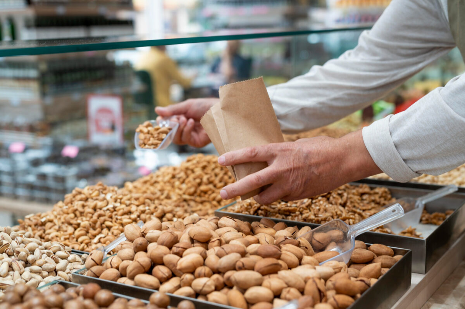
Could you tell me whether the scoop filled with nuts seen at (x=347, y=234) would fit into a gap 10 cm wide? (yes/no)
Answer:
yes
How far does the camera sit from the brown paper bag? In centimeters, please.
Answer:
101 cm
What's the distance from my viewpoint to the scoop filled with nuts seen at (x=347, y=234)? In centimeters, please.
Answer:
95 cm
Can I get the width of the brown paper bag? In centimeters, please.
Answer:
11 cm
